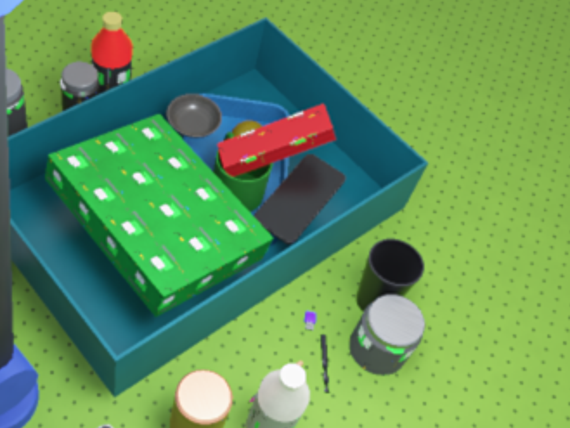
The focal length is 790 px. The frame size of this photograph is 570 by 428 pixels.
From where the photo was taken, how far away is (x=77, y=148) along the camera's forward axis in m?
1.158

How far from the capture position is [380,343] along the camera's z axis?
1118 millimetres

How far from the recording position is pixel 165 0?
5.213ft

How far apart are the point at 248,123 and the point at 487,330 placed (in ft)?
1.662

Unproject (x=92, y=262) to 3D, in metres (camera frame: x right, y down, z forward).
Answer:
(-0.298, 0.075, 1.195)

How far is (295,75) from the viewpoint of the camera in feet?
4.702

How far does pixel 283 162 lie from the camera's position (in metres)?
1.354

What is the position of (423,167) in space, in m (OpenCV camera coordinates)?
(0.216, -0.073, 1.287)

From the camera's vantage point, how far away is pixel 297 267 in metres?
1.216

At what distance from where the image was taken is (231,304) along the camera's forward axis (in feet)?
3.703

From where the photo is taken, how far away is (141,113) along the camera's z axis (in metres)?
1.355

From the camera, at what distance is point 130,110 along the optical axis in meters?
1.326

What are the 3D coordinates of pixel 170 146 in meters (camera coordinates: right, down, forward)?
(-0.179, -0.105, 1.225)
